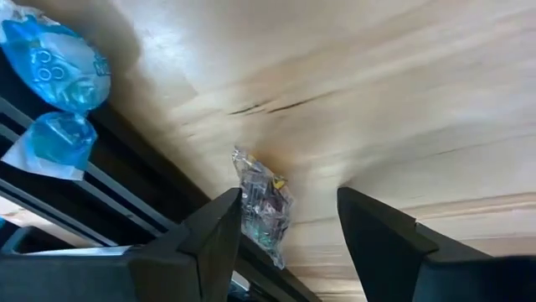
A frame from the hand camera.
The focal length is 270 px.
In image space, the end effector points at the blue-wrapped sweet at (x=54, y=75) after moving up.
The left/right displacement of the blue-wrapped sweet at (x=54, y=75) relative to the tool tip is seven centimetres to the left.
